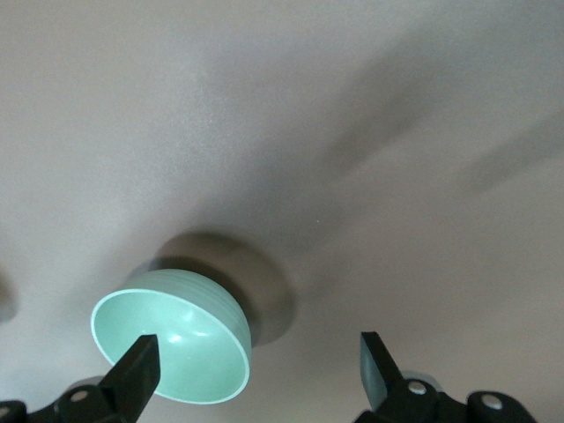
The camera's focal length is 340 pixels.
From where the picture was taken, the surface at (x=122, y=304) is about 29 cm away.
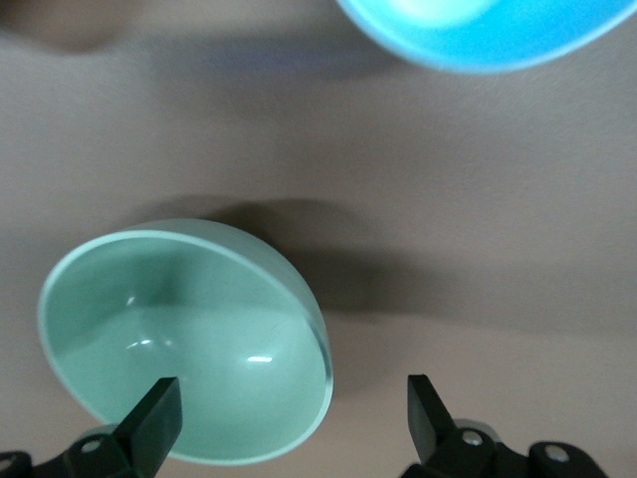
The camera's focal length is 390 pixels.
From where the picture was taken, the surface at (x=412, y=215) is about 18 cm away.
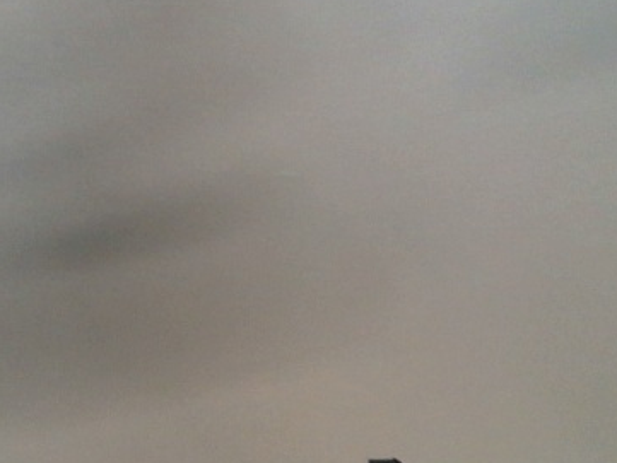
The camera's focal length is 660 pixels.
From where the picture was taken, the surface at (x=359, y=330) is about 42 cm away.
